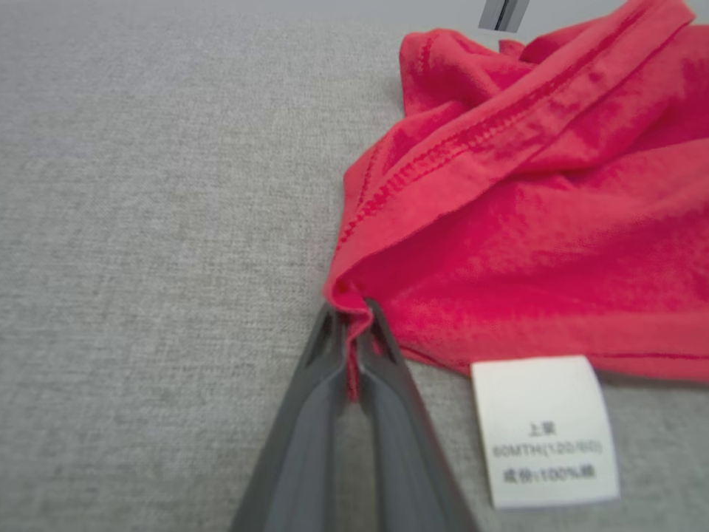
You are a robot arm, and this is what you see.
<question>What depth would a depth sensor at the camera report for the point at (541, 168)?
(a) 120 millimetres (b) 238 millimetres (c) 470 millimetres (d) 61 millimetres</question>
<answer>a</answer>
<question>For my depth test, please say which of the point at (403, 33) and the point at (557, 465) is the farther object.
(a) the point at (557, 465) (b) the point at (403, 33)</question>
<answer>b</answer>
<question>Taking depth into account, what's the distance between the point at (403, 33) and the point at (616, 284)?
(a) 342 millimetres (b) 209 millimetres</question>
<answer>b</answer>
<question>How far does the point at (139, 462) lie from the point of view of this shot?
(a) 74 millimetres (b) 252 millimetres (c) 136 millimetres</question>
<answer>a</answer>
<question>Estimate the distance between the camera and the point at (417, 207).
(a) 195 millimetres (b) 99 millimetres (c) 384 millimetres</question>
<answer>b</answer>
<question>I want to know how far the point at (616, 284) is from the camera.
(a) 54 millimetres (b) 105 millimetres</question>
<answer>b</answer>
